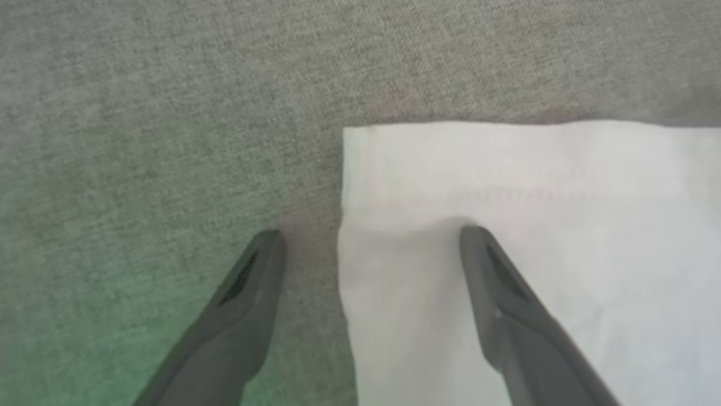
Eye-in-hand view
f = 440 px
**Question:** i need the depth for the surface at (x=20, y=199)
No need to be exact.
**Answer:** The distance between the lens and the surface at (x=20, y=199) is 10 cm.

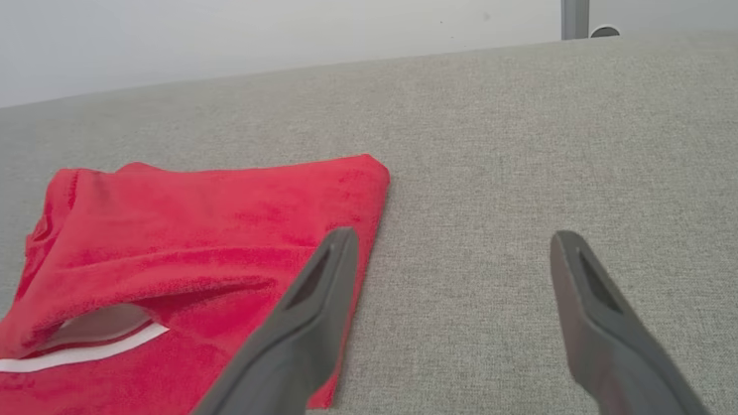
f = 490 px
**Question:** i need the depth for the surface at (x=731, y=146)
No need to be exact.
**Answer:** The distance between the lens and the surface at (x=731, y=146) is 28 cm.

